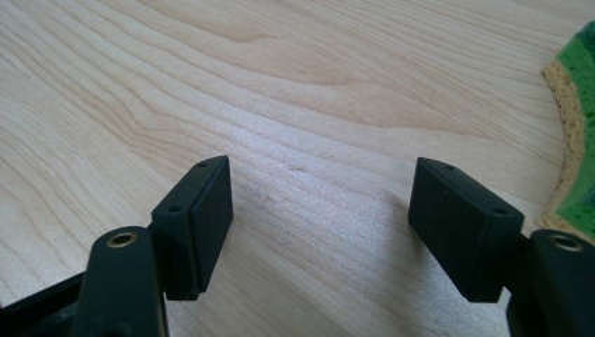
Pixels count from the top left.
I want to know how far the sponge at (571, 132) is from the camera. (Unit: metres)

0.118 metres

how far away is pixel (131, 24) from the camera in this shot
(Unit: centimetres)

15.4 centimetres

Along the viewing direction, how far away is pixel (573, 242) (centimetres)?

6.1 centimetres

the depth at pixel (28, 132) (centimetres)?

12.2 centimetres

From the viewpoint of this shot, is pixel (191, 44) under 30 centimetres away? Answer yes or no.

yes

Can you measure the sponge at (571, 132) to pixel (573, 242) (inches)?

3.2 inches

